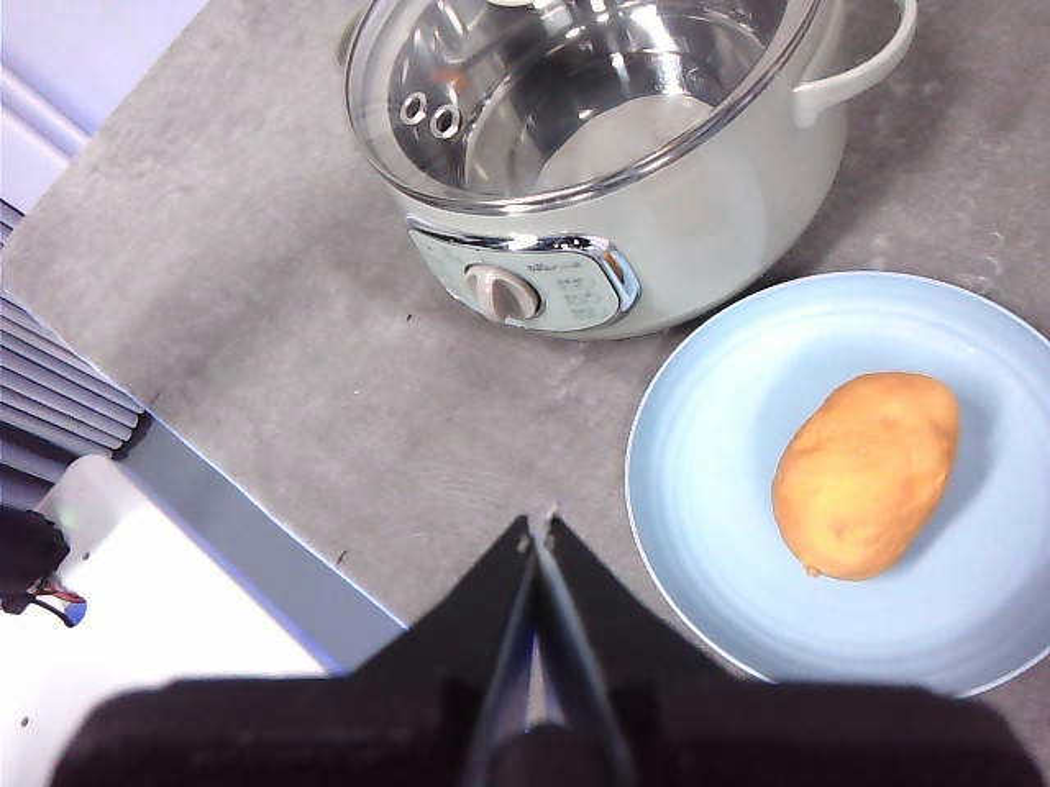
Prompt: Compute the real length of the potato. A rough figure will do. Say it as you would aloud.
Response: nine centimetres

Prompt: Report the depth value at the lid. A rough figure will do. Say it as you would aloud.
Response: forty-six centimetres

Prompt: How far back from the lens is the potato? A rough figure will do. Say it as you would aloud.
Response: twenty-nine centimetres

